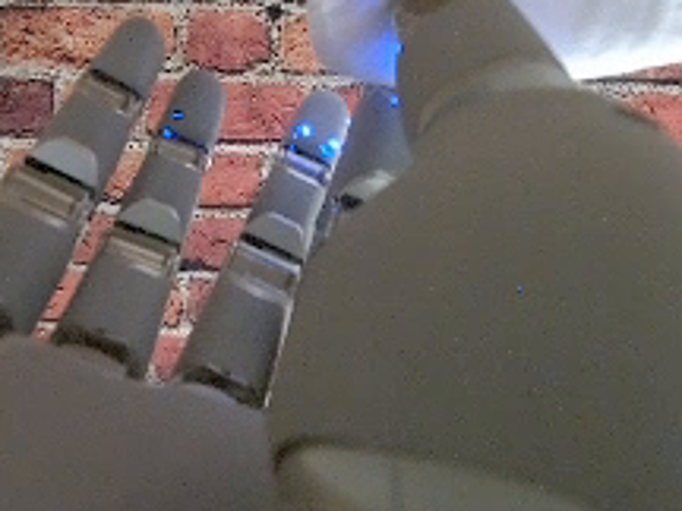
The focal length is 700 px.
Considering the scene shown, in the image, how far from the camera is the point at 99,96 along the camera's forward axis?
136 mm

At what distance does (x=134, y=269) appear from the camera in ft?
0.403

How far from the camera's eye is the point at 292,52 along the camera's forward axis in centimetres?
71.5

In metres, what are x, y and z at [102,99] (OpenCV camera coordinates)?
(-0.048, -0.029, 0.136)

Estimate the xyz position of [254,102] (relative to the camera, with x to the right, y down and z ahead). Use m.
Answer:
(-0.094, -0.151, 0.730)

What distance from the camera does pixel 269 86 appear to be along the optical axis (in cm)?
72.5

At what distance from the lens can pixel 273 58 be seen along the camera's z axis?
0.717m

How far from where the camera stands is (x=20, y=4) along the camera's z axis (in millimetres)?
699

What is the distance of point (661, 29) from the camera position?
13.7 cm

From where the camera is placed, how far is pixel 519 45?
3.70 inches

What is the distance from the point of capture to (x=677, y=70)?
28.24 inches

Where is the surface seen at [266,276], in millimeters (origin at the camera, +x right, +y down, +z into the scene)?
(-15, 3, 133)
